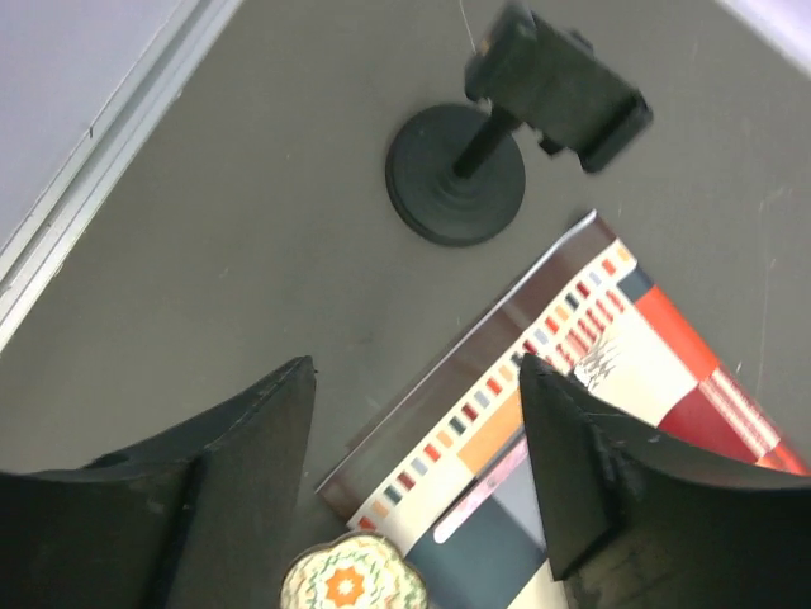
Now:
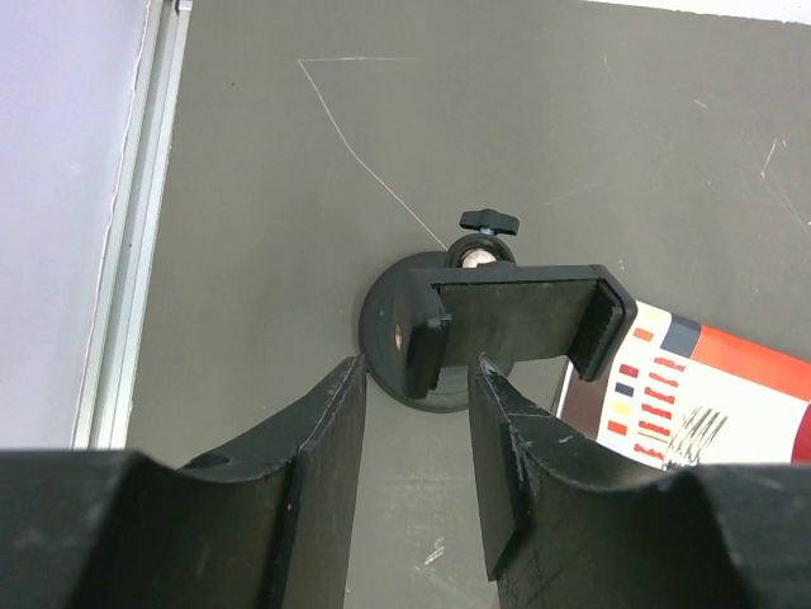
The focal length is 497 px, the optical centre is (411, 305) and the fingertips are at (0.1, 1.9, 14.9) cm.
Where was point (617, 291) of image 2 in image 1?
[645, 99]
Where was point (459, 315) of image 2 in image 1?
[535, 53]
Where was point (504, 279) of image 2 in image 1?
[579, 48]
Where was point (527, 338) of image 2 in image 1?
[563, 113]
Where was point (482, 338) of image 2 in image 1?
[538, 86]
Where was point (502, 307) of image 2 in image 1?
[564, 69]
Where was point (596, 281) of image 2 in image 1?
[634, 90]
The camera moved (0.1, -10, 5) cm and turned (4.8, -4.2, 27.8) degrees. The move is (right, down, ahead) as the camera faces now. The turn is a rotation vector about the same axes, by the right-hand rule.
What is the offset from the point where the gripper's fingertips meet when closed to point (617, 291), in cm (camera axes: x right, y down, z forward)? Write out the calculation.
Match in image 1: (645, 99)
Lens distortion: small
With the camera's turn undone = (645, 99) rotated by (-4.8, 4.2, -27.8) degrees = (565, 48)
Parallax in y = 48 - 291 = -243 px
Pixels from centre = 48 - 305 = -257 px
Depth = (focal length × move down - pixels from centre × move ahead) / parallax = (497 × (-10) - (-257) × 5) / (-243) = (-4970 - (-1285)) / (-243) = -3685 / (-243) = 15.2 cm
Right of the camera = (x - centre x) × depth / focal length = (617 - 411) × 15.2 / 497 = 6.3 cm
Down from the camera = (y - centre y) × depth / focal length = (291 - 305) × 15.2 / 497 = -0.4 cm
From the fingertips = (right, down, depth) - fingertips = (6.3, -0.4, 15.2) - (0.1, 1.9, 14.9) = (6.2, -2.3, 0.3) cm
Would closing now pinch that exact spot? no
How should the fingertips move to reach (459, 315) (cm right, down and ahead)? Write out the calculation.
Match in image 1: (535, 53)
Lens distortion: small
With the camera's turn undone = (535, 53) rotated by (-4.8, 4.2, -27.8) degrees = (448, 64)
Parallax in y = 64 - 315 = -251 px
Pixels from centre = 64 - 305 = -241 px
Depth = (focal length × move down - pixels from centre × move ahead) / parallax = (497 × (-10) - (-241) × 5) / (-251) = (-4970 - (-1205)) / (-251) = -3765 / (-251) = 15.0 cm
Right of the camera = (x - centre x) × depth / focal length = (459 - 411) × 15.0 / 497 = 1.4 cm
Down from the camera = (y - centre y) × depth / focal length = (315 - 305) × 15.0 / 497 = 0.3 cm
From the fingertips = (right, down, depth) - fingertips = (1.4, 0.3, 15.0) - (0.1, 1.9, 14.9) = (1.3, -1.6, 0.1) cm
Would closing now pinch that exact spot? maybe
